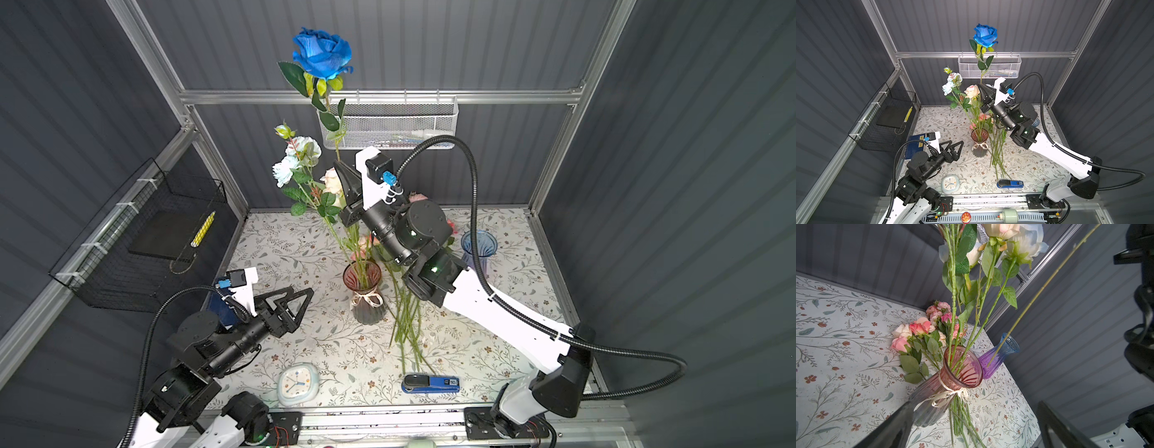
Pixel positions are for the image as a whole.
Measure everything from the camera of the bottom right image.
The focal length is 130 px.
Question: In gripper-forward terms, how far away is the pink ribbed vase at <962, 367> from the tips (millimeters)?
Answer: 182 mm

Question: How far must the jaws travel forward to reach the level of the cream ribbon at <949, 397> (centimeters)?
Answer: 12.5 cm

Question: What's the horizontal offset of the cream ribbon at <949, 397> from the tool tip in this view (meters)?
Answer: left by 0.053 m

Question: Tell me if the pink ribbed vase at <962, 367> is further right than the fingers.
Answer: no

